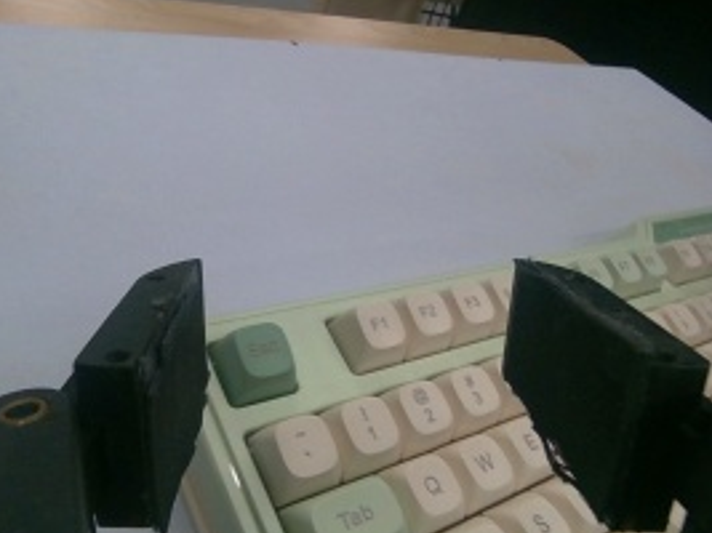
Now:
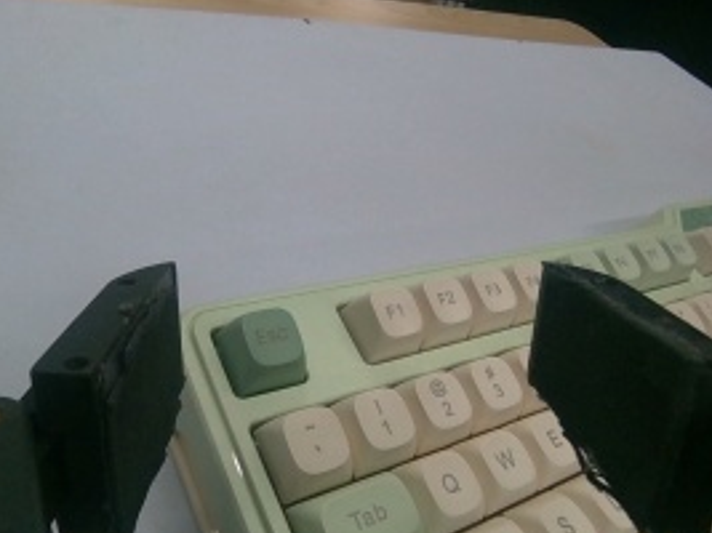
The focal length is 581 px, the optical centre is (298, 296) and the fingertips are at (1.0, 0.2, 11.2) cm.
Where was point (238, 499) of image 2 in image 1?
[234, 503]
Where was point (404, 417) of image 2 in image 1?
[388, 423]
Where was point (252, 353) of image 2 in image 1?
[245, 365]
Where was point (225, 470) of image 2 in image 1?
[221, 476]
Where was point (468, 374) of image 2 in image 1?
[448, 382]
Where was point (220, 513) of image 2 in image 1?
[217, 519]
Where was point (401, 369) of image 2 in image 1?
[386, 378]
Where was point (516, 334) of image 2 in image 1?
[493, 344]
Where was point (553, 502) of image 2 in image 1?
[529, 502]
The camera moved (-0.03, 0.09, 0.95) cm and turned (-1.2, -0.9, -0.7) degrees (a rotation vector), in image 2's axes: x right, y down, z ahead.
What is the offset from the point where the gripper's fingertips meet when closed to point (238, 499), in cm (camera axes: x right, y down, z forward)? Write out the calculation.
In image 1: (234, 503)
Lens distortion: small
With the camera's turn undone = (234, 503) rotated by (1.2, 0.9, 0.7) degrees = (241, 488)
Parallax in y = 488 - 499 = -11 px
Pixels from centre = 488 - 296 = 192 px
Depth = (focal length × move down - pixels from centre × move ahead) / parallax = (581 × 0.09 - 192 × 0.95) / (-11) = (52.29 - 182.4) / (-11) = -130.11 / (-11) = 11.8 cm
Right of the camera = (x - centre x) × depth / focal length = (238 - 298) × 11.8 / 581 = -1.2 cm
Down from the camera = (y - centre y) × depth / focal length = (499 - 296) × 11.8 / 581 = 4.1 cm
From the fingertips = (right, down, depth) - fingertips = (-1.2, 4.1, 11.8) - (1.0, 0.2, 11.2) = (-2.2, 3.9, 0.6) cm
Between the fingers? no
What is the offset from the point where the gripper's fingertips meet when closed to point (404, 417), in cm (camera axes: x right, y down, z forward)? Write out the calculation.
In image 1: (388, 423)
Lens distortion: small
With the camera's turn undone = (388, 423) rotated by (1.2, 0.9, 0.7) degrees = (395, 412)
Parallax in x = 395 - 404 = -9 px, too small to triangulate
Estimated depth ≈ 13.8 cm
Right of the camera = (x - centre x) × depth / focal length = (404 - 298) × 13.8 / 581 = 2.5 cm
Down from the camera = (y - centre y) × depth / focal length = (417 - 296) × 13.8 / 581 = 2.9 cm
From the fingertips = (right, down, depth) - fingertips = (2.5, 2.9, 13.8) - (1.0, 0.2, 11.2) = (1.5, 2.7, 2.6) cm
Between the fingers? no
